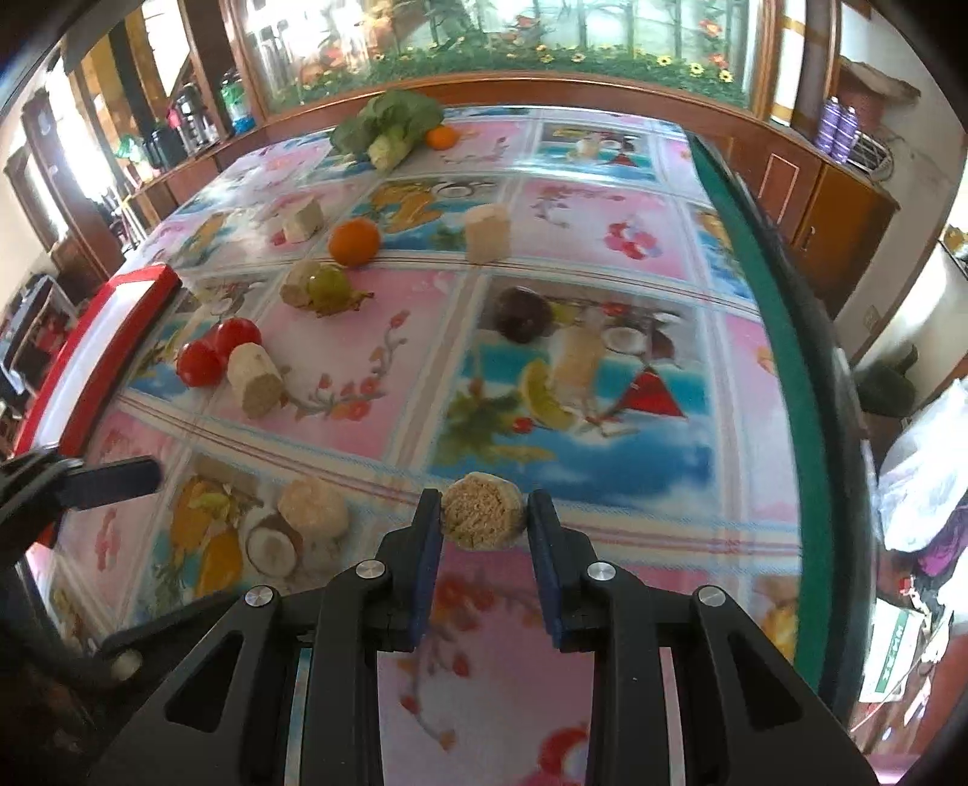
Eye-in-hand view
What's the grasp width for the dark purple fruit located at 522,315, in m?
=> About 0.030 metres.
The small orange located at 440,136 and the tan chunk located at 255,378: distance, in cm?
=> About 33.5 centimetres.
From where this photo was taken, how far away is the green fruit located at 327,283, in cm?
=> About 19.7 centimetres.
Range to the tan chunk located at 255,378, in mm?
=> About 157 millimetres.
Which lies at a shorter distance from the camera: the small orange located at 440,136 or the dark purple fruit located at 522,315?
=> The dark purple fruit.
